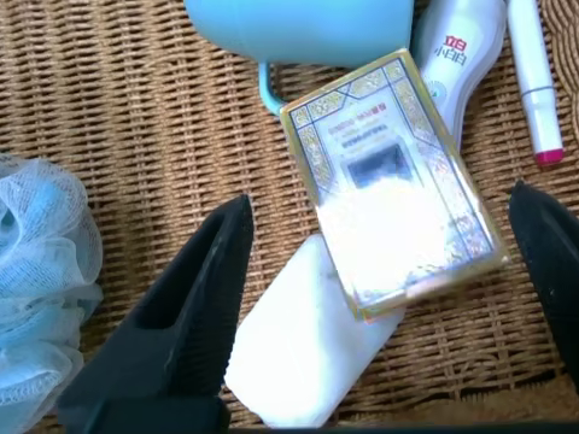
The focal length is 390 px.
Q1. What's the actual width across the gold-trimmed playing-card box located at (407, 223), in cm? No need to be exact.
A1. Something like 6 cm.

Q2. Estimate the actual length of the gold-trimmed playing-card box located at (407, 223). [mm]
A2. Estimated 89 mm.

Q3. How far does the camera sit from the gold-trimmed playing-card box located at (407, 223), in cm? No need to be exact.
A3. Around 14 cm.

